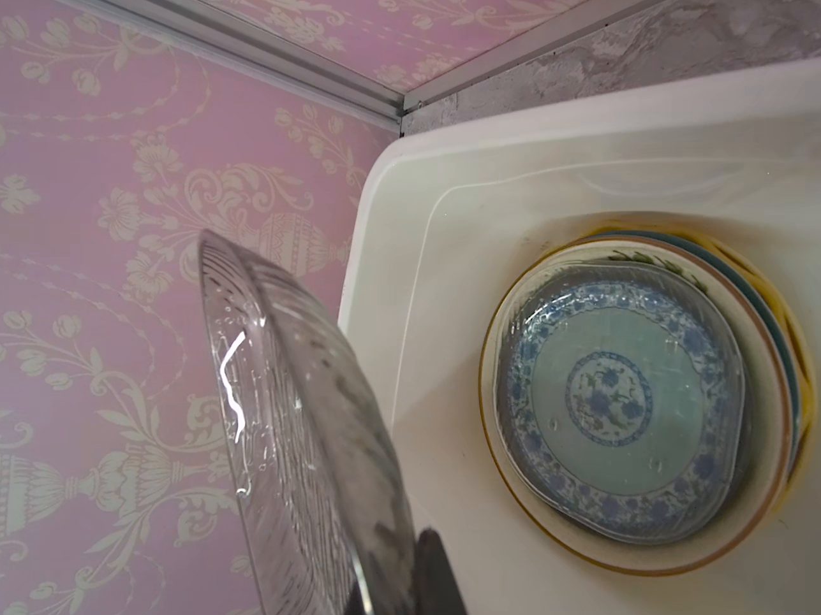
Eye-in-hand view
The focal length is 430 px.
Q: For the blue-patterned plate at (x=620, y=382) to come early in a sideways sweep across the picture, which side should the sweep start on, right or left?
A: right
Q: If the blue-patterned plate at (x=620, y=382) were knocked straight sideways toward the closer of the photo's left and right edges, which edge would it head for, right or left?
A: right
